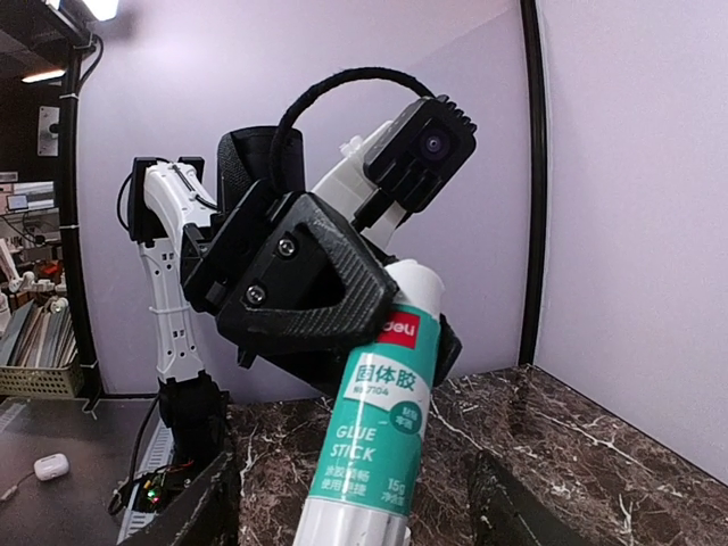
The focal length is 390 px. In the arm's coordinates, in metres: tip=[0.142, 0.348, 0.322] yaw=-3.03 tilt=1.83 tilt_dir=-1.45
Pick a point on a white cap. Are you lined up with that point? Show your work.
White cap: pixel (421, 284)
Going straight down, the gripper lands at: (354, 471)
Gap right in the image ≈ 0.018 m
Gap up in the image ≈ 0.022 m
Image right, in the arm's axes = (cos(yaw), sin(yaw)) = (cos(-3.03), sin(-3.03)) = (-0.994, -0.111)
Image up, in the arm's axes = (-sin(yaw), cos(yaw)) = (0.111, -0.994)
Move = gap right × image right + gap up × image up = 0.018 × (-0.994, -0.111) + 0.022 × (0.111, -0.994) = (-0.015, -0.024) m
Target = tip + move = (0.142, 0.348) + (-0.015, -0.024) = (0.127, 0.324) m
Distance to move = √((-0.015)² + (-0.024)²) = 0.028 m
Lined up (within 0.02 m)? 0.028 ≥ 0.02, so no
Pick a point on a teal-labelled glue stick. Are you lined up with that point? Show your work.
Teal-labelled glue stick: pixel (360, 497)
Going straight down, the gripper lands at: (354, 471)
Gap right in the image ≈ 0.001 m
Gap up in the image ≈ -0.020 m
Image right, in the arm's axes = (cos(yaw), sin(yaw)) = (cos(-3.03), sin(-3.03)) = (-0.994, -0.111)
Image up, in the arm's axes = (-sin(yaw), cos(yaw)) = (0.111, -0.994)
Move = gap right × image right + gap up × image up = 0.001 × (-0.994, -0.111) + (-0.020) × (0.111, -0.994) = (-0.003, 0.020) m
Target = tip + move = (0.142, 0.348) + (-0.003, 0.020) = (0.139, 0.368) m
Distance to move = √((-0.003)² + 0.020²) = 0.02022 m
Lined up (within 0.02 m)? 0.02022 ≥ 0.02, so no
